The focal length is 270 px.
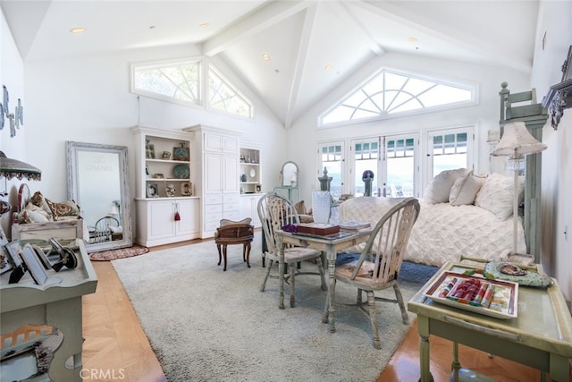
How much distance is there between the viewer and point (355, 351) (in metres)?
1.78

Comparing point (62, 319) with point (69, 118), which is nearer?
point (62, 319)

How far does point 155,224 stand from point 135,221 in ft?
1.59

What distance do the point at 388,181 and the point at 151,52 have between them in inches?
217

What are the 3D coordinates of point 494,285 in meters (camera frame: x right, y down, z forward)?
(0.94, 0.43, 1.22)

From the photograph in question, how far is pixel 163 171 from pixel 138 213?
951 mm

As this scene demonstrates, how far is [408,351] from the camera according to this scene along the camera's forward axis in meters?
1.80

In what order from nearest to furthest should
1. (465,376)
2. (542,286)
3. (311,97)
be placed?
(542,286) < (465,376) < (311,97)

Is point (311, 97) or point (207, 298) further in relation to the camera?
point (311, 97)

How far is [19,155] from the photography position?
3.33 m

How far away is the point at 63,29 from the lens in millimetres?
3271

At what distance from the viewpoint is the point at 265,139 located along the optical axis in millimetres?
7375

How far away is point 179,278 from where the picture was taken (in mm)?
3184

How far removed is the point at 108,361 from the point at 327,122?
21.6ft

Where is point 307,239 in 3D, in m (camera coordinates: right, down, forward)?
(0.17, 0.37, 2.10)

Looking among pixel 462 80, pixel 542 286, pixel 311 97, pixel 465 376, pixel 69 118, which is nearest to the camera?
pixel 542 286

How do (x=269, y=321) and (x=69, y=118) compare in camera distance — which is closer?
(x=269, y=321)

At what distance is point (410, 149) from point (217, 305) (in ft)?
16.7

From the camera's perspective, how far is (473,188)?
9.62ft

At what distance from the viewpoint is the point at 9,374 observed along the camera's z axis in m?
0.99

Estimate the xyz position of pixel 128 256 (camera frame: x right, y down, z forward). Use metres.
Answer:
(-2.43, 1.00, 4.19)

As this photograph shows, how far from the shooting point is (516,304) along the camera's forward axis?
1036 millimetres

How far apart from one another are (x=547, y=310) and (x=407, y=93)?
5765 millimetres
